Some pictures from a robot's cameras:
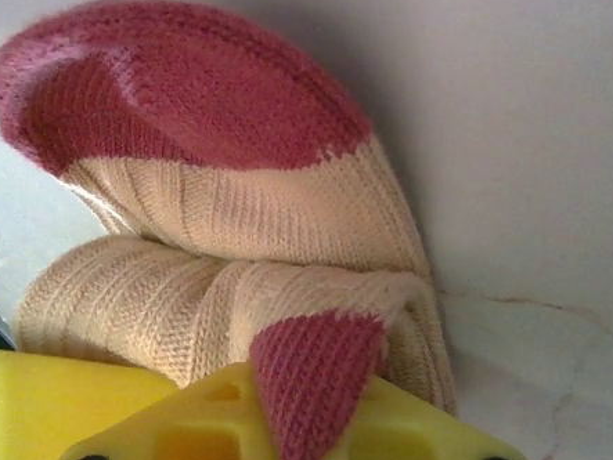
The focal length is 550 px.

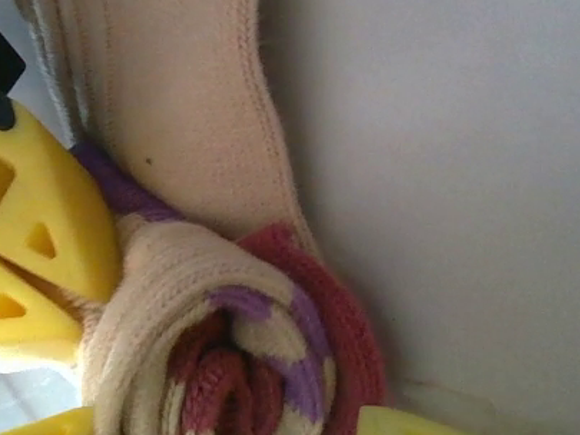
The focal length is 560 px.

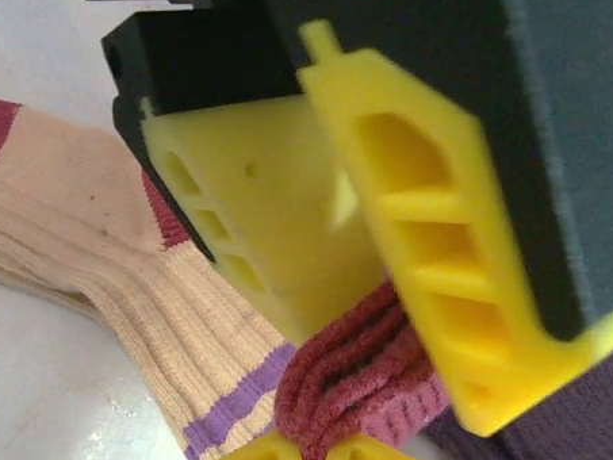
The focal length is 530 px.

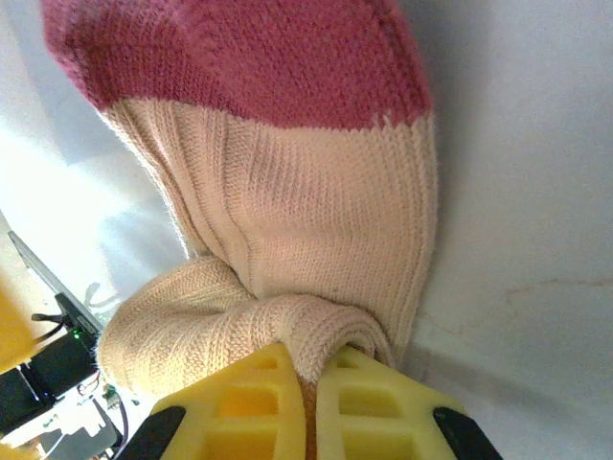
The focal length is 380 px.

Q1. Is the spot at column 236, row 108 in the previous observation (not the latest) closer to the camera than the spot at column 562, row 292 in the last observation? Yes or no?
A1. No

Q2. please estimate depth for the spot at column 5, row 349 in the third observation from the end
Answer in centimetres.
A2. ~9.1 centimeters

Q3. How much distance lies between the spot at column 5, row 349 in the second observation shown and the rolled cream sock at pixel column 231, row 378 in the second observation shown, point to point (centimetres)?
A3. ~3.9 centimeters

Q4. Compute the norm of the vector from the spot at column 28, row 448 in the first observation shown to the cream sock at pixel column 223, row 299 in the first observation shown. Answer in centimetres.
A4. ~3.9 centimeters

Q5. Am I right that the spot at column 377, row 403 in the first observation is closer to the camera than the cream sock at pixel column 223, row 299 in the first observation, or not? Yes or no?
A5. Yes

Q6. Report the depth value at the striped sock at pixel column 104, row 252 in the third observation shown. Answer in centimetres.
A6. ~20.9 centimeters

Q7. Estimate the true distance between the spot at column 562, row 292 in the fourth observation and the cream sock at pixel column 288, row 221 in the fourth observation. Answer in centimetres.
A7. ~5.4 centimeters

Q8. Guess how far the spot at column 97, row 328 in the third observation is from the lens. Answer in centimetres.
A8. ~19.3 centimeters

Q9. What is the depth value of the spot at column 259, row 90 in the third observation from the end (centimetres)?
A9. ~9.9 centimeters

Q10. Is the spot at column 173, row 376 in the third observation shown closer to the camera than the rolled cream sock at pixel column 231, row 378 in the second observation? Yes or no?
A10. No

